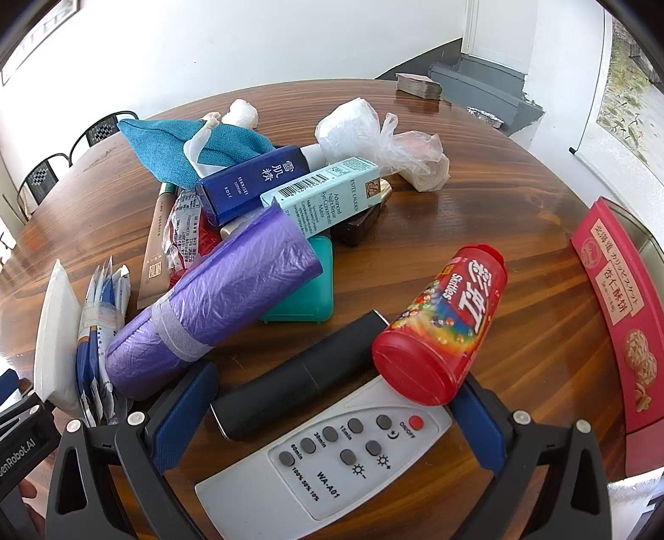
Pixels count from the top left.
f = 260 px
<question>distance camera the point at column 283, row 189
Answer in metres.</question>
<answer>0.132</answer>
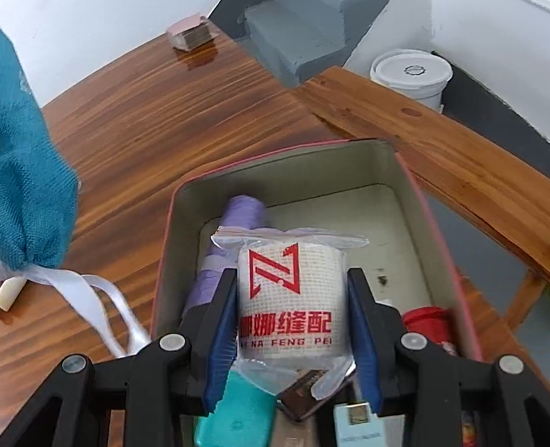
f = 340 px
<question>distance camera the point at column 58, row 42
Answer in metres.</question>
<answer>1.463</answer>
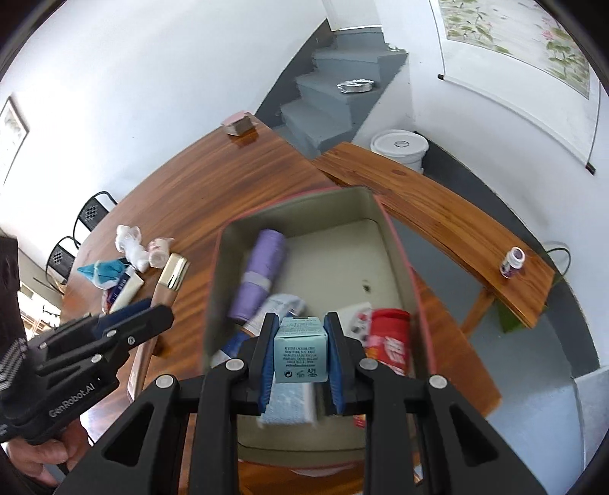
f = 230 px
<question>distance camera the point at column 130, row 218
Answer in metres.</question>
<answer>0.561</answer>
